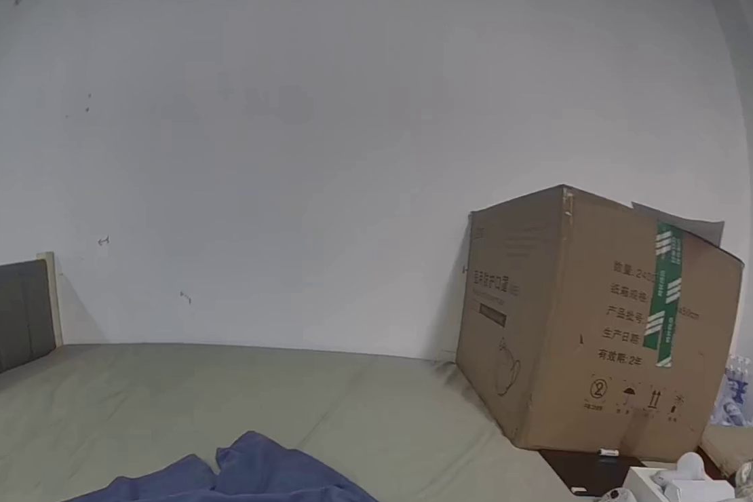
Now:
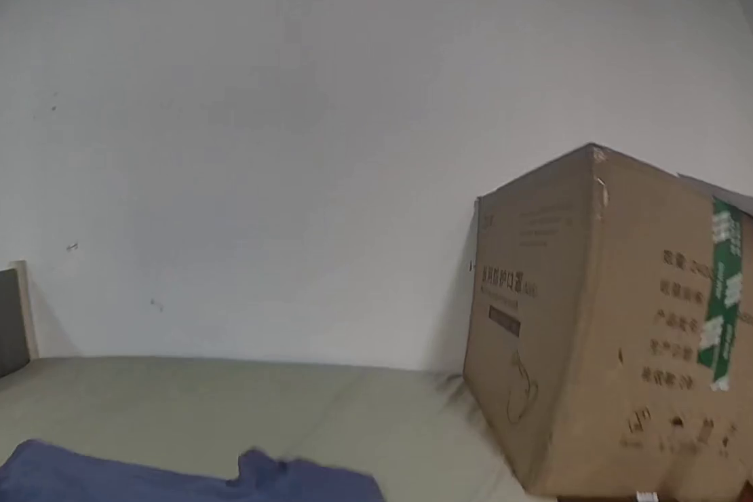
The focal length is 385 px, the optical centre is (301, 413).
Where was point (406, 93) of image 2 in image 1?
[413, 119]
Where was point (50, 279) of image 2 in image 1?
[78, 269]
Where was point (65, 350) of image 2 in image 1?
[92, 337]
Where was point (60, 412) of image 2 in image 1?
[111, 387]
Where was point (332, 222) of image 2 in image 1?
[346, 229]
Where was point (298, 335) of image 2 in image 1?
[313, 326]
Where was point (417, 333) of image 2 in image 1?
[416, 326]
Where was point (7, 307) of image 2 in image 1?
[37, 295]
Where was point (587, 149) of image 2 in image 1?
[559, 188]
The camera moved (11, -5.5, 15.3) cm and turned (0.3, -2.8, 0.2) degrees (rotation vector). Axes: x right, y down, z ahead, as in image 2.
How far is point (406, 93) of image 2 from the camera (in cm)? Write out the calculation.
Match in image 1: (413, 119)
Lens distortion: too large to triangulate
Depth by eye ≈ 76.8 cm
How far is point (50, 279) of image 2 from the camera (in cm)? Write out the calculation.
Match in image 1: (78, 269)
Lens distortion: too large to triangulate
Depth by eye ≈ 115.2 cm
